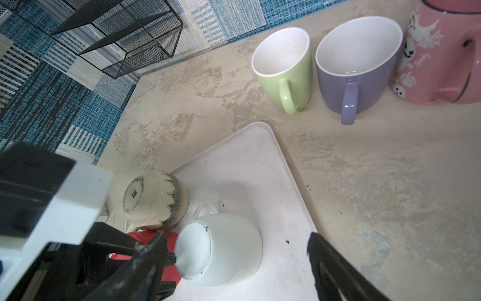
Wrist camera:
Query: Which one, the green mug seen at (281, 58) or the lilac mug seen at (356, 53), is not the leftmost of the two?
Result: the lilac mug
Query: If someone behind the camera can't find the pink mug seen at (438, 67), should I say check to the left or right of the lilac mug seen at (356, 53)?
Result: right
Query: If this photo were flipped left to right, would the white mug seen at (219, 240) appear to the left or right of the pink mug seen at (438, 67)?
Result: right
